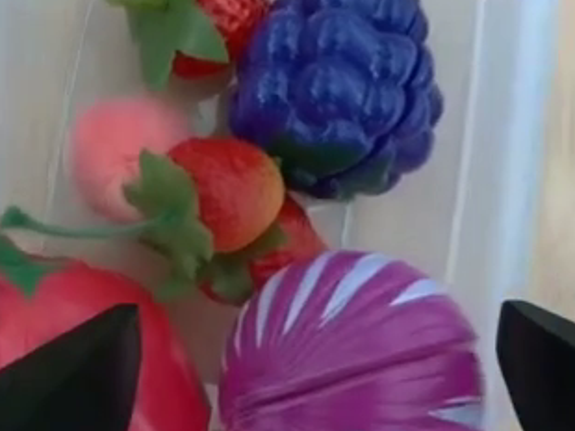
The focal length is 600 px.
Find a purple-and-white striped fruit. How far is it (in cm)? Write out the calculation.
Location: (351, 376)
Edges: (221, 400), (481, 400)
Size in the image = 481 - 221 = 260 px
True size ≈ 4.5 cm
Depth = focal length * true size / size in the image = 600 * 4.5 / 260 = 10.4 cm
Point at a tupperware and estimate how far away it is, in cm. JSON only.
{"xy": [12, 51], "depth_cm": 15.5}
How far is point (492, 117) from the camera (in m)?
0.182
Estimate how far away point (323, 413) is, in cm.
9.9
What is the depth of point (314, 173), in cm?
13.4
